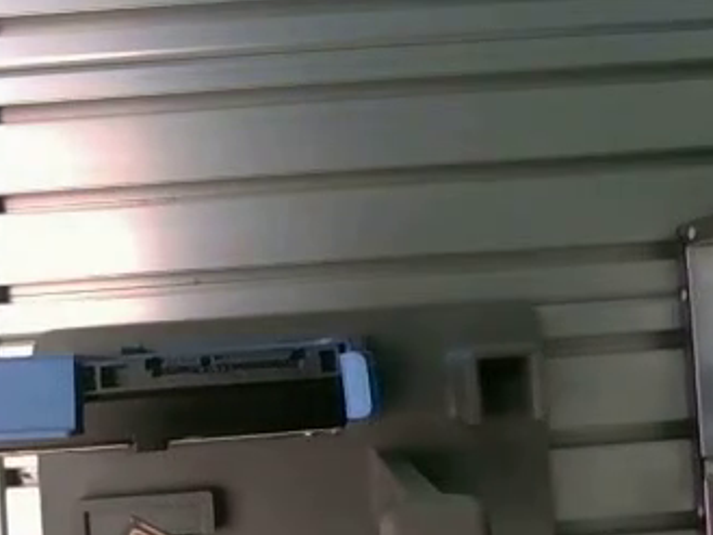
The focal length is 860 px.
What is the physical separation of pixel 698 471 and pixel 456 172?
169 millimetres

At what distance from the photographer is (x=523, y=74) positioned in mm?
390

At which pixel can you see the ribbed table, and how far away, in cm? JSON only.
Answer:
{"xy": [347, 63], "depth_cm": 38.6}

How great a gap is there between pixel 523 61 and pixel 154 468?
241 millimetres

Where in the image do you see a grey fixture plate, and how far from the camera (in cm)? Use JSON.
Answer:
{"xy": [280, 510], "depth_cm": 35.8}

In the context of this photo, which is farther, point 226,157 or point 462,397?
point 226,157

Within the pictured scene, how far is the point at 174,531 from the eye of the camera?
34.7cm

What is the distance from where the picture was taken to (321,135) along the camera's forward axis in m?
0.382

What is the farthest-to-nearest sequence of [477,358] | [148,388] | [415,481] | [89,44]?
1. [89,44]
2. [477,358]
3. [415,481]
4. [148,388]

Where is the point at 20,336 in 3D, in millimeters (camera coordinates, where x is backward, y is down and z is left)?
(-369, 30, 147)

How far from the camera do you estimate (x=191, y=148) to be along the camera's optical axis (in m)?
0.379

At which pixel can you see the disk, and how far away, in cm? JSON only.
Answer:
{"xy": [150, 393], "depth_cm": 21.6}

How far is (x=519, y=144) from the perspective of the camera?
38.6 centimetres

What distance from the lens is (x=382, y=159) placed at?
15.05 inches

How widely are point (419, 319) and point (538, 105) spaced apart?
0.360ft

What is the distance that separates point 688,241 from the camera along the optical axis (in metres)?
0.372

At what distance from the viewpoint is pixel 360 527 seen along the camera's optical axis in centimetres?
36.0

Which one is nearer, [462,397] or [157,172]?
[462,397]

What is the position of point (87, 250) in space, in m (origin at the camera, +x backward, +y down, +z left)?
(-0.372, -0.007, 0.118)

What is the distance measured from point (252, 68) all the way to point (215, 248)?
0.082 meters
